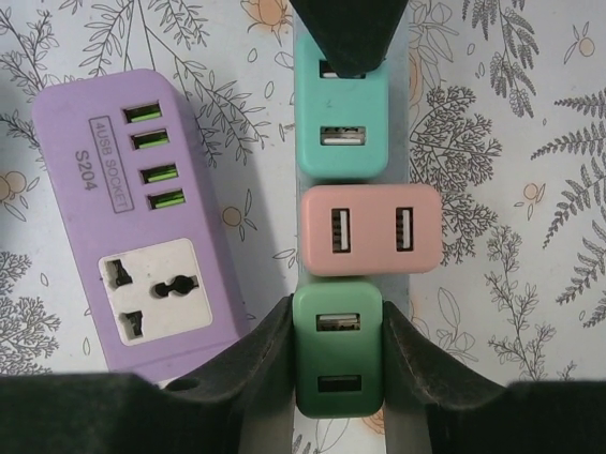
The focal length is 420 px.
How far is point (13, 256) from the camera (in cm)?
17.4
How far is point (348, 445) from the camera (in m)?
0.20
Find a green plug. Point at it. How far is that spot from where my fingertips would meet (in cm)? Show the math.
Where the fingertips would meet: at (340, 309), depth ≈ 14.9 cm
Green plug: at (338, 363), depth ≈ 11.9 cm
Ahead = object depth - fingertip depth = 11.9 - 14.9 = -3.0 cm
Right of the fingertips ≈ 0.0 cm
Down from the fingertips ≈ 1.1 cm
Straight-line distance = √(ahead² + right² + down²) = √((-3.0)² + 0.0² + 1.1²) = 3.2 cm
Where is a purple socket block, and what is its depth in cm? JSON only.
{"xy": [139, 224], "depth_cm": 15.1}
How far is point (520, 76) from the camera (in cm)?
19.7
